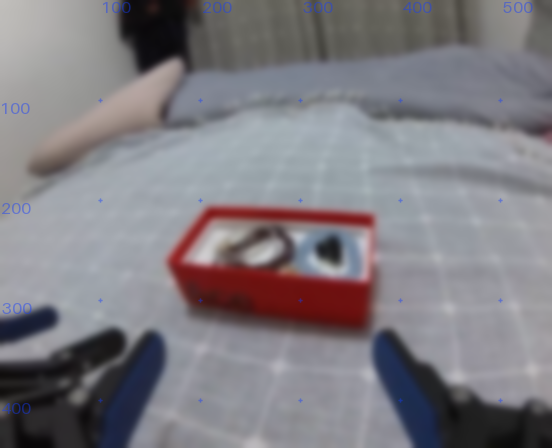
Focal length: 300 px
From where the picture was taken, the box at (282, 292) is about 24 cm away.
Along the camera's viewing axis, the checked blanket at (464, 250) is 29 cm out.
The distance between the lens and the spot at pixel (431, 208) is 36 cm.
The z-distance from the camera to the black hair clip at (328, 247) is 26 cm.
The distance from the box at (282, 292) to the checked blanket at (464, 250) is 21 cm.
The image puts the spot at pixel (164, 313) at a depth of 29 cm.
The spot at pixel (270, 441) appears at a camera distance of 17 cm.
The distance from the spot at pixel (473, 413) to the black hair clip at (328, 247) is 21 cm.
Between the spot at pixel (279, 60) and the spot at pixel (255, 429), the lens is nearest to the spot at pixel (255, 429).
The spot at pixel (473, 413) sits 6 cm from the camera.
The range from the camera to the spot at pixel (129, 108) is 86 cm.
